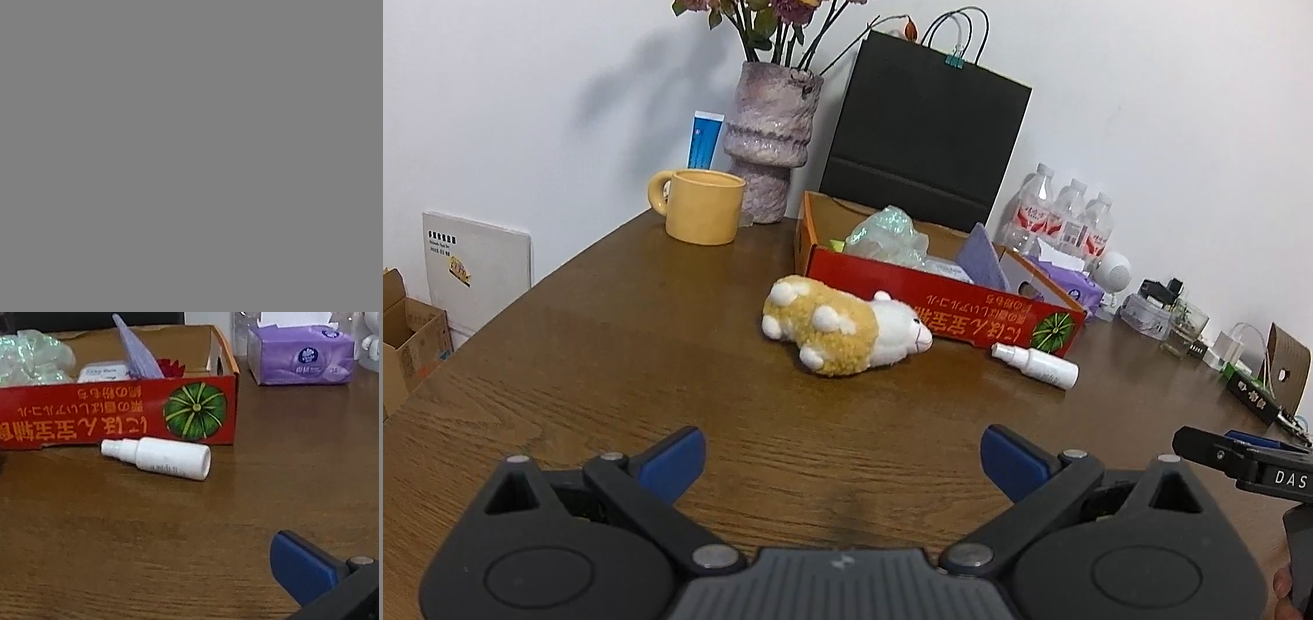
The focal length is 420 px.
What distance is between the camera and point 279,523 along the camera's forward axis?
30.4 cm

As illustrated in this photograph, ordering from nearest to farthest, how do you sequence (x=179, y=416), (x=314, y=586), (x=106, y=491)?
(x=314, y=586), (x=106, y=491), (x=179, y=416)

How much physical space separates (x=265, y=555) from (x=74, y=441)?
0.22m

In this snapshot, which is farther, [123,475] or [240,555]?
[123,475]

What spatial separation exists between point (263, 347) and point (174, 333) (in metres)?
0.13

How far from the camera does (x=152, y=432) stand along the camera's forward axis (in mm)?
397

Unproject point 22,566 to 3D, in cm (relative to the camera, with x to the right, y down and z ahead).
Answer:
(-10.9, 6.9, 26.1)

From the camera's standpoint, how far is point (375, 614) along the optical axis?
3.37 inches

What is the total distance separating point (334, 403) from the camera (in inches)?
19.72

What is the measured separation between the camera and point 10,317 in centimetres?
65.4

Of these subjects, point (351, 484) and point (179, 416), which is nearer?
point (351, 484)

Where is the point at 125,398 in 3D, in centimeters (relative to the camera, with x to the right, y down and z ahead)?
(-5.8, -6.1, 37.6)

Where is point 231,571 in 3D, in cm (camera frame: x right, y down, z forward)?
(2.7, 6.7, 26.4)

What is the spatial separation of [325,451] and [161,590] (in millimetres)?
227

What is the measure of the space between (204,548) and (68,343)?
405mm

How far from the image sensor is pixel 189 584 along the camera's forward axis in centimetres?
25.5

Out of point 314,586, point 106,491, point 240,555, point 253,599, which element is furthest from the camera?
point 106,491

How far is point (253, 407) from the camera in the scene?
0.49m

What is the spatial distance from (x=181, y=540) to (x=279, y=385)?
0.33 m

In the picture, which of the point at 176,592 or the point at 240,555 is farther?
the point at 240,555

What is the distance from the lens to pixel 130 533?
0.30 meters

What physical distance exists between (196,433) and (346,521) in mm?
165

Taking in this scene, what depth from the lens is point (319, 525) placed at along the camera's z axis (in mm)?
301
